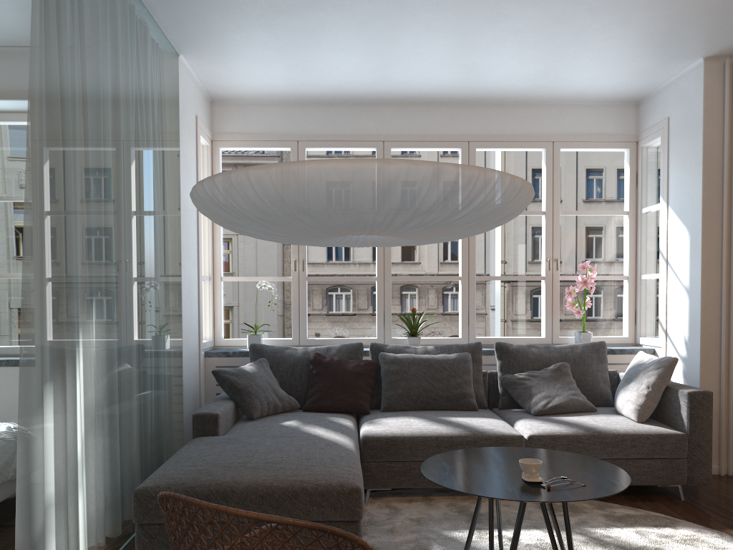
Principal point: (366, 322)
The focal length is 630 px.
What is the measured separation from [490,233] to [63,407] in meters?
56.7

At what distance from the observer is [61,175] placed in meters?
2.42

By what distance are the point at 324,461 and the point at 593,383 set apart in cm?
236

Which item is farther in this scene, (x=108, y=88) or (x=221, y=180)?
(x=108, y=88)

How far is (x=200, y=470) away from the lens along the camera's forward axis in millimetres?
2826

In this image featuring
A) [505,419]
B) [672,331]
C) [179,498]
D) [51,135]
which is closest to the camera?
[179,498]

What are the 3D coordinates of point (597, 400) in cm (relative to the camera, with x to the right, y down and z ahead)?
(163, 55, 446)

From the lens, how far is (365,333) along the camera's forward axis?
6055cm

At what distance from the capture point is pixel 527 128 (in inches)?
202

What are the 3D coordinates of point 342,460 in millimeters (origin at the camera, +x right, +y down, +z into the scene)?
(-113, 652, 2987)

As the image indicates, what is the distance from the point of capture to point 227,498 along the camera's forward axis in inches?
104

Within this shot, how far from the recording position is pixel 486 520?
3.37m

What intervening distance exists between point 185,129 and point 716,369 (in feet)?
12.9

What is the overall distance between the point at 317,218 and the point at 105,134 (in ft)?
4.08

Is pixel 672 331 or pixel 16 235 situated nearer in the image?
pixel 16 235

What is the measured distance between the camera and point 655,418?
408 cm

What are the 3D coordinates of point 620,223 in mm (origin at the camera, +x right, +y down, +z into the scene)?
(20472, -7970, 51069)

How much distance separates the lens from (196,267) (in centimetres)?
456

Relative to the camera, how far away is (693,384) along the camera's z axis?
4348mm

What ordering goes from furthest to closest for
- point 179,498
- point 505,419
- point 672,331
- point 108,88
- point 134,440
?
point 672,331 > point 505,419 > point 134,440 > point 108,88 > point 179,498

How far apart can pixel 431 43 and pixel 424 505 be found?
2.81 meters

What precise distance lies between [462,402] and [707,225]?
2021 mm

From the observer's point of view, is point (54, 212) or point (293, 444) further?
point (293, 444)
